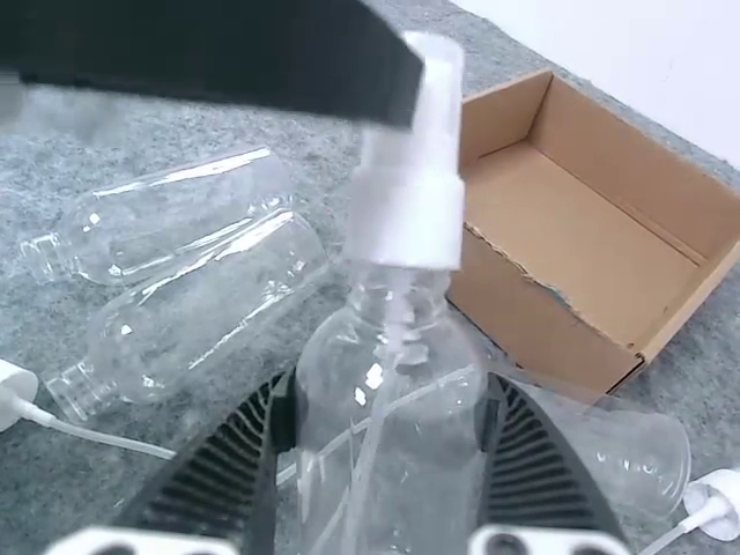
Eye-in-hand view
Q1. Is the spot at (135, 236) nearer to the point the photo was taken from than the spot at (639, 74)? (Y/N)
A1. Y.

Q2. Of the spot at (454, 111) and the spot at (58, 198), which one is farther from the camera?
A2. The spot at (58, 198).

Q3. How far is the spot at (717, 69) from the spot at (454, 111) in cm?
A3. 39.6 cm.

